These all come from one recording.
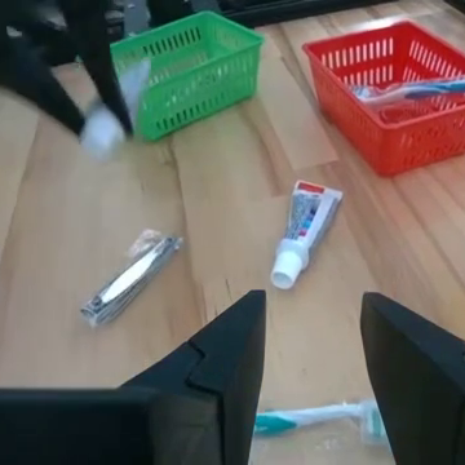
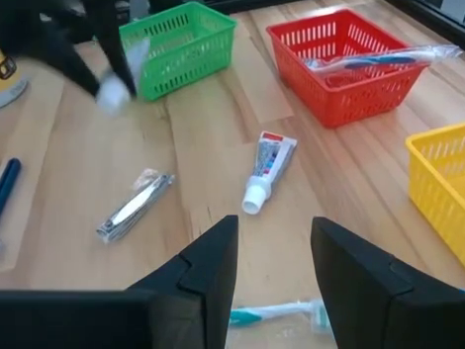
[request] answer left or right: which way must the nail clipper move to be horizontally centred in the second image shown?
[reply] right
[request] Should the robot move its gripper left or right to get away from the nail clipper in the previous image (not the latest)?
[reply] right
